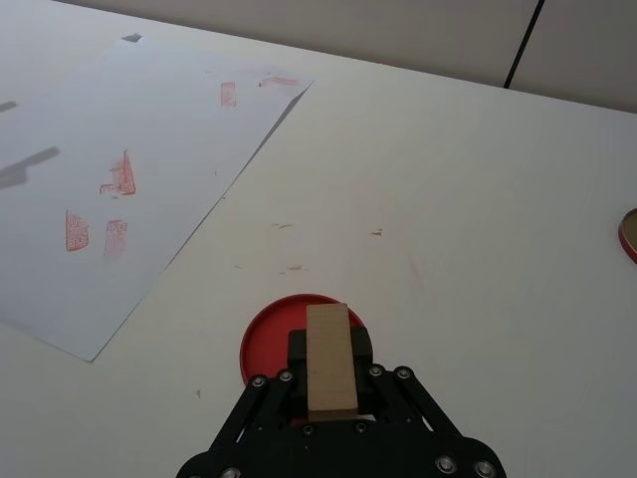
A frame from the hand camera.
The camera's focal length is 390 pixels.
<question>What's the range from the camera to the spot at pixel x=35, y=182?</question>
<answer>around 26.9 cm</answer>
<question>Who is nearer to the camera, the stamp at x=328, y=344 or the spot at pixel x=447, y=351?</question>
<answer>the stamp at x=328, y=344</answer>
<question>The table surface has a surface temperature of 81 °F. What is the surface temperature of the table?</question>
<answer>81 °F</answer>
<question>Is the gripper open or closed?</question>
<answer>Closed on a block</answer>
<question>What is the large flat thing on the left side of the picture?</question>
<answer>A sheet of white paper</answer>
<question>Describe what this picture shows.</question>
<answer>A black gripper holds a light brown block over a round red object on a white table, with a white sheet bearing red marks to the left.</answer>
